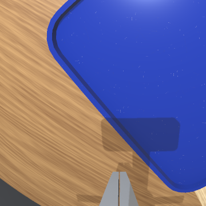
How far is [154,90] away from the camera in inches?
7.25

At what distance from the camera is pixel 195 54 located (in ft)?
0.53

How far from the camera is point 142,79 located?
18.3 cm

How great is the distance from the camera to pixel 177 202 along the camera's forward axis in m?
0.25

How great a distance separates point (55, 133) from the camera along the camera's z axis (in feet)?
0.78

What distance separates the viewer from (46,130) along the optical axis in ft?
0.78

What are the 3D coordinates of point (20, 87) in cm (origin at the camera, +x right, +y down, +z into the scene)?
(-10.5, -2.0, 22.2)

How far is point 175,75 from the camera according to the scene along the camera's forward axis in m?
0.17

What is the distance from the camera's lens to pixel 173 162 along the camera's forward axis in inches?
8.44

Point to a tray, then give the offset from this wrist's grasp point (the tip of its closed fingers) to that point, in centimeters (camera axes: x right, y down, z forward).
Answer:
(187, 78), offset (7.0, -9.5, 0.9)

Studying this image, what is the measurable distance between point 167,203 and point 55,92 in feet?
0.77

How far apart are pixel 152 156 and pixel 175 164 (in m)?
0.03

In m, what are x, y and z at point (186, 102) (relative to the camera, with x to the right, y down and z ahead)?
(0.087, -0.001, 0.181)

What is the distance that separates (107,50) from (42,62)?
7.7 centimetres
